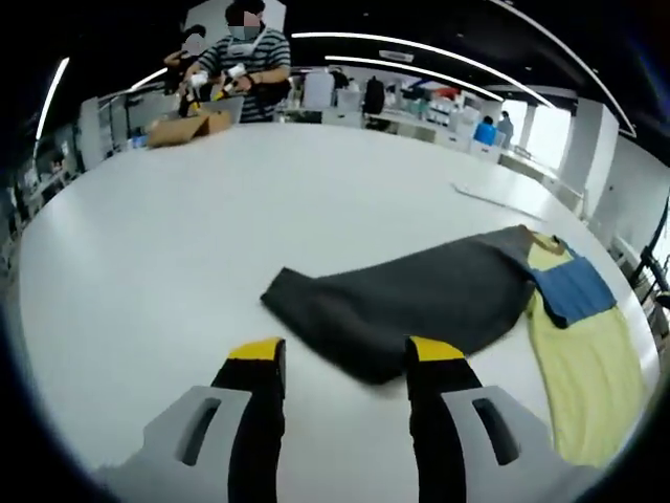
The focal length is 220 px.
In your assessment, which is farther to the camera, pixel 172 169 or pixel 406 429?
pixel 172 169

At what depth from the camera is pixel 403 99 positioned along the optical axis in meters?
4.66

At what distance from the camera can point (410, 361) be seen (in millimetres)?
94

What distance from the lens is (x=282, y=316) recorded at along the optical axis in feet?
0.51

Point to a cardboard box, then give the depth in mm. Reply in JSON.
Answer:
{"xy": [183, 128], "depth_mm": 587}

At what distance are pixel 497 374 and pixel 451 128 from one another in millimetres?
2626

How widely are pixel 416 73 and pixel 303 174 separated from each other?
20.168ft

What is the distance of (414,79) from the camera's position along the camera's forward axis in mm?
4337

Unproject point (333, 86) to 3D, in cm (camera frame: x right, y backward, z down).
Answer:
(-11.2, -187.7, -169.4)

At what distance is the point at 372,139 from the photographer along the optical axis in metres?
0.71

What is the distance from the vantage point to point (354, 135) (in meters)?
0.73

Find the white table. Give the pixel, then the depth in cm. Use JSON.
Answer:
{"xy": [209, 231], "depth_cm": 23.6}

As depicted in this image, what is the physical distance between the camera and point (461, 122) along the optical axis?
6.041 ft

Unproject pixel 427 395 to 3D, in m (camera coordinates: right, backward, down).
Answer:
(0.031, -0.064, 0.054)

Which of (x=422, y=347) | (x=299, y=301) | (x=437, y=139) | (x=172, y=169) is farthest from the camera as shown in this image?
(x=437, y=139)

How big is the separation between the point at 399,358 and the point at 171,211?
35.9cm

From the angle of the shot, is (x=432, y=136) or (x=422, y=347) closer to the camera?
(x=422, y=347)

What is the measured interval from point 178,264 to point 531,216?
664mm

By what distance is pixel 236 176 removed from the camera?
14.49 inches
